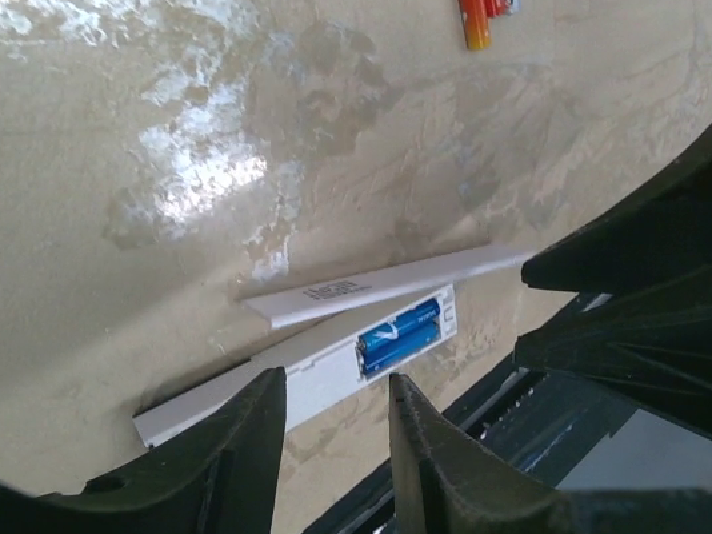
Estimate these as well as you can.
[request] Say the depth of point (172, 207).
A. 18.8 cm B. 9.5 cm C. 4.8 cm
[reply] A
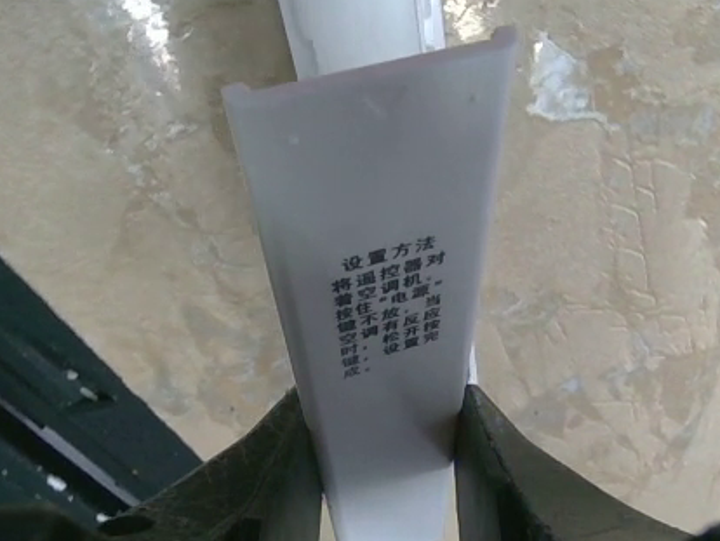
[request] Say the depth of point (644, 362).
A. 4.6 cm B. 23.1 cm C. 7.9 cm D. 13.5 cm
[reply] B
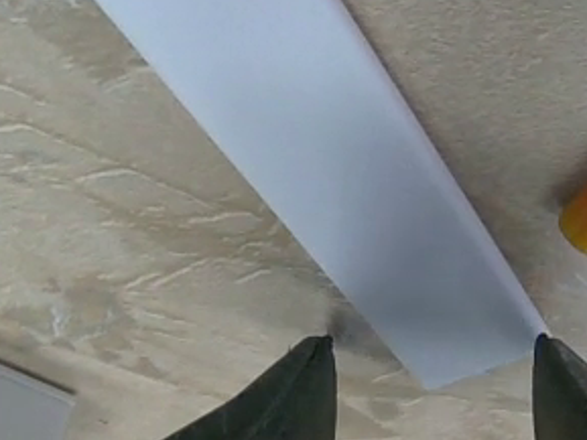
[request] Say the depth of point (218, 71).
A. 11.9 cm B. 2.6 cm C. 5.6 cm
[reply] A
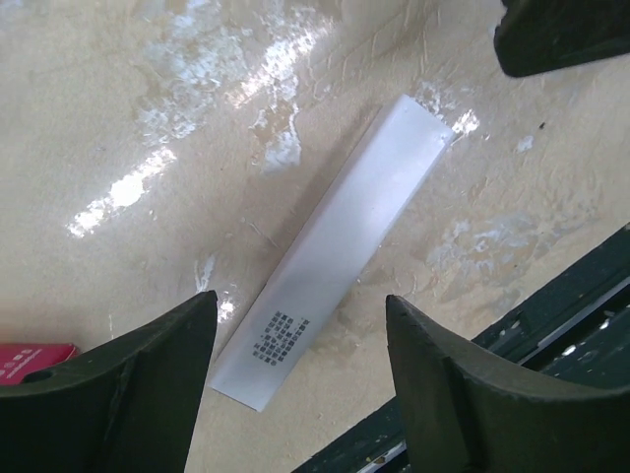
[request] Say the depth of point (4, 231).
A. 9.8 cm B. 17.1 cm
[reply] B
